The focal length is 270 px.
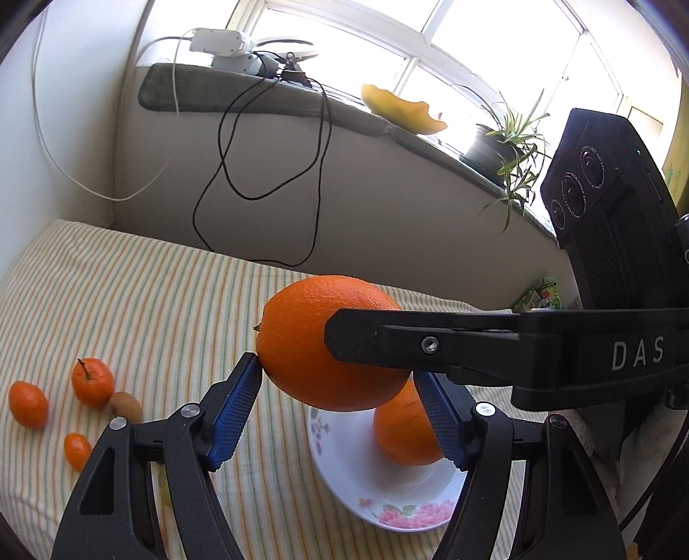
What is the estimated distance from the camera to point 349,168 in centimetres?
43.0

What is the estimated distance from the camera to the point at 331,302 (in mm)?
107

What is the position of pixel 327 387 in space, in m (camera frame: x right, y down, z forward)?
(-0.007, 0.043, 0.100)

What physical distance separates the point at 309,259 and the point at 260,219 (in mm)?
135

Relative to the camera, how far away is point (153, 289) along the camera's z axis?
21.1 cm

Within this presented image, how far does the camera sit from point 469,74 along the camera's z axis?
2.848 feet

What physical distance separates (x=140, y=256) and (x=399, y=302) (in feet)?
1.07

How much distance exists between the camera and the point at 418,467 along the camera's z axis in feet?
0.61

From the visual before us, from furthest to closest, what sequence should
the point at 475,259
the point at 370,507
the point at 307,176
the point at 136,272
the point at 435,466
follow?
the point at 475,259, the point at 307,176, the point at 136,272, the point at 435,466, the point at 370,507

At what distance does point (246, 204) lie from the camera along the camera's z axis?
1.429 ft

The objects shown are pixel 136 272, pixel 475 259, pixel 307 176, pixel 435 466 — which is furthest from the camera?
pixel 475 259

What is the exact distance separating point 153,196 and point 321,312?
0.46 meters

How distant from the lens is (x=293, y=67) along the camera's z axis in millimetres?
433

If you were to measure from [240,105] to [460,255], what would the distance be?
563 millimetres

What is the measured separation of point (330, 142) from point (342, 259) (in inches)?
9.77

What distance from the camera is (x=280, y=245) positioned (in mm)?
508

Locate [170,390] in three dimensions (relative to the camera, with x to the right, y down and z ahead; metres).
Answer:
(-0.132, 0.084, 0.160)

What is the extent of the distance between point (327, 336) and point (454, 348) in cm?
4.6

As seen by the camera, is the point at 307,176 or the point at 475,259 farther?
the point at 475,259

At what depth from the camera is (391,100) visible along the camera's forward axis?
373mm

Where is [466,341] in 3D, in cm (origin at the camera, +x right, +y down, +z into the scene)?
(2.9, 1.4, 5.7)

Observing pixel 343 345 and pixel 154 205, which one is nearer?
pixel 343 345

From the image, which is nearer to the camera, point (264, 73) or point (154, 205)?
point (264, 73)
